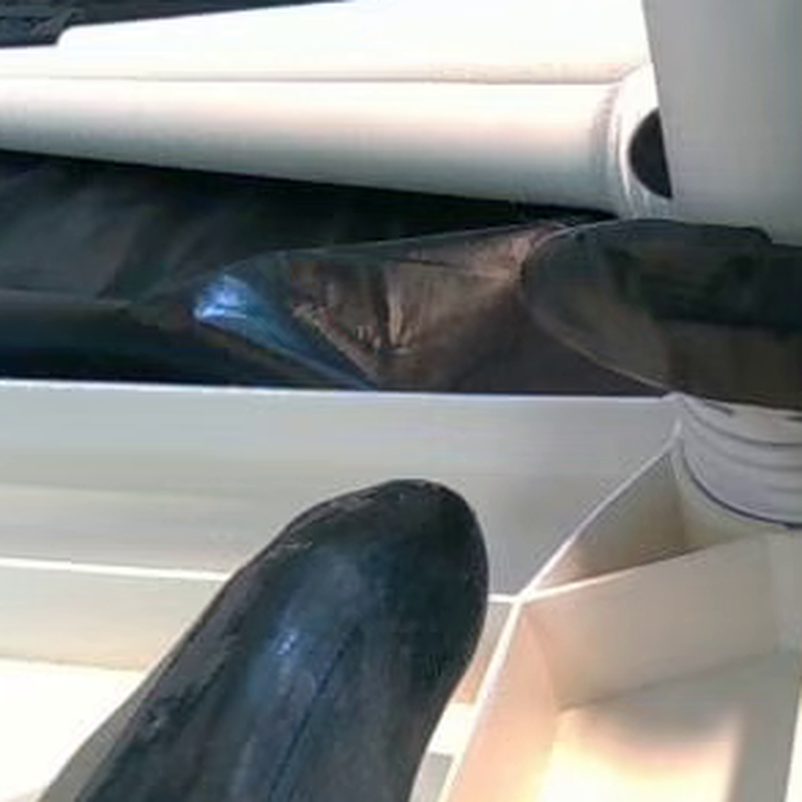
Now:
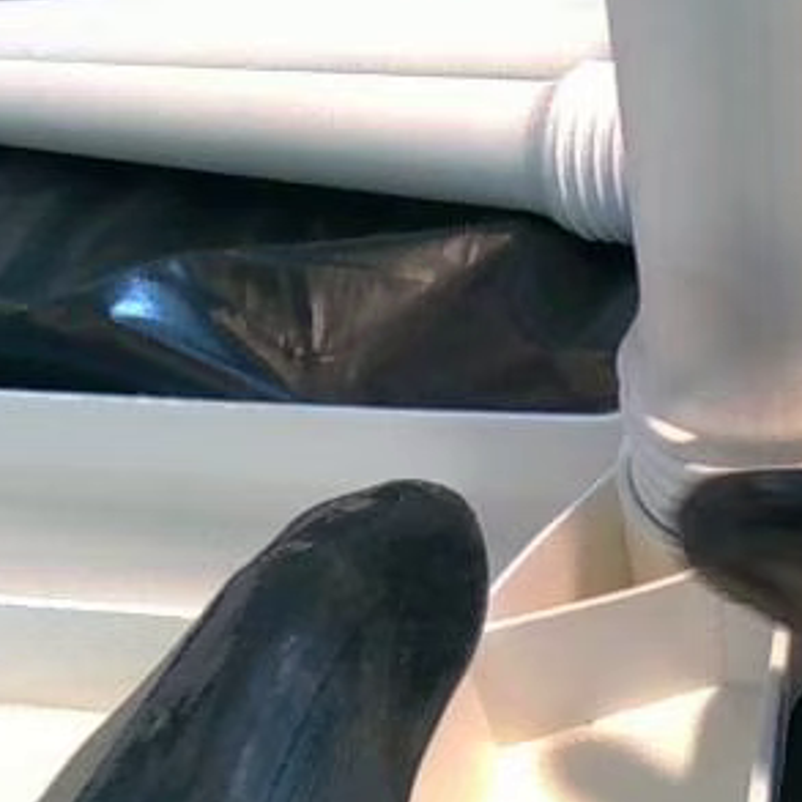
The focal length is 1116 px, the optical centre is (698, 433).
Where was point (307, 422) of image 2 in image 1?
[387, 408]
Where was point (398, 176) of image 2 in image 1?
[469, 179]
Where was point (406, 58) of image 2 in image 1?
[475, 67]
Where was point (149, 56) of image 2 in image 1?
[236, 72]
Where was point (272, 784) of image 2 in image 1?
on the gripper
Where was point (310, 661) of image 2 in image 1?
on the gripper
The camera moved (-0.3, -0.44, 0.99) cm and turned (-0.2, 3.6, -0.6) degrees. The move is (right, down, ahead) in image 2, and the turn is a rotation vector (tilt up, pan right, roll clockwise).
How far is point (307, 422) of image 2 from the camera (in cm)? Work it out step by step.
Match in image 1: (387, 408)
Lens distortion: small
Corrected for the turn = (387, 408) rotated by (0.2, -3.6, 0.6) degrees = (310, 400)
Shift in y = 400 - 422 = -22 px
Pixels from centre = 400 - 433 = -33 px
Depth = (focal length * move down - pixels from centre * move ahead) / shift = (1116 * (-0.44) - (-33) * 0.99) / (-22) = (-491.04 - (-32.67)) / (-22) = -458.37 / (-22) = 20.8 cm
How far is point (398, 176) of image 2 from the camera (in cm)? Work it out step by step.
Match in image 1: (469, 179)
Lens distortion: small
Corrected for the turn = (469, 179) rotated by (0.2, -3.6, 0.6) degrees = (397, 168)
Shift in y = 168 - 176 = -8 px, too small to triangulate
Depth ≈ 27.8 cm
